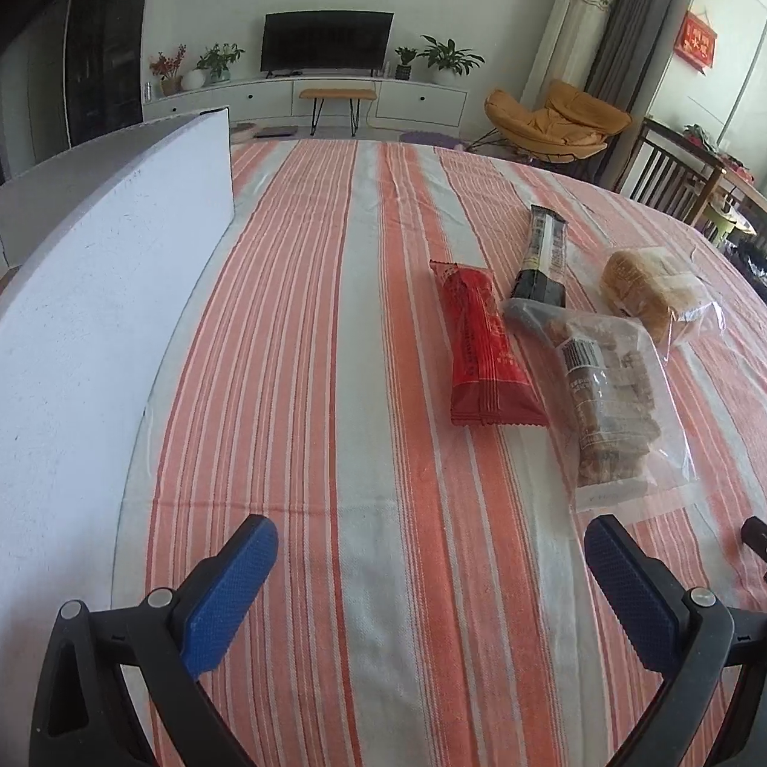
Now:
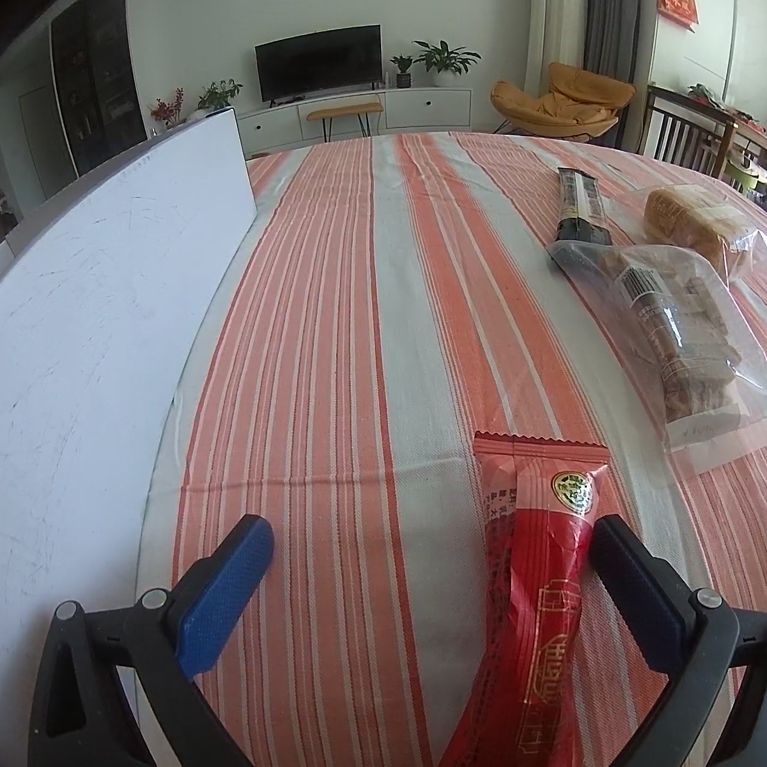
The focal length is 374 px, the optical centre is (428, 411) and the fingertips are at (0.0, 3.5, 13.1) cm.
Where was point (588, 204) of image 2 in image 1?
[551, 254]
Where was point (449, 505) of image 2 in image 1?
[382, 541]
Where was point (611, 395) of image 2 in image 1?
[531, 457]
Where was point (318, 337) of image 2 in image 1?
[280, 365]
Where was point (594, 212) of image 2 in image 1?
[555, 264]
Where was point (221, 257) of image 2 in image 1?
[195, 261]
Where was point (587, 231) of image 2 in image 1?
[542, 287]
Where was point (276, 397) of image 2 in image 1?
[240, 422]
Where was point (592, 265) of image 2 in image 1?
[538, 328]
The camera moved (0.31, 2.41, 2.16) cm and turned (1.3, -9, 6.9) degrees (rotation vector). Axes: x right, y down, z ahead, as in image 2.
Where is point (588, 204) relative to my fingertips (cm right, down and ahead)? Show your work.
Match in image 1: (551, 254)
Lens distortion: too large to triangulate
Depth by eye ≈ 23.7 cm
Right of the camera ≈ 12.3 cm
Down from the camera ≈ -16.0 cm
Offset = (right, down, depth) - fingertips = (12.3, -16.0, 23.7) - (0.0, 3.5, 13.1) = (12.3, -19.5, 10.6) cm
Would the fingertips close on that exact spot? no
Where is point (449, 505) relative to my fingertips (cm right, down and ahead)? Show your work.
Match in image 1: (382, 541)
Lens distortion: too large to triangulate
Depth by eye ≈ 11.8 cm
Right of the camera = (x - centre x) * depth / focal length = (449 - 428) * 11.8 / 374 = 0.7 cm
Down from the camera = (y - centre y) * depth / focal length = (505 - 411) * 11.8 / 374 = 3.0 cm
Offset = (right, down, depth) - fingertips = (0.7, 3.0, 11.8) - (0.0, 3.5, 13.1) = (0.7, -0.5, -1.3) cm
Would the fingertips close on that exact spot? yes
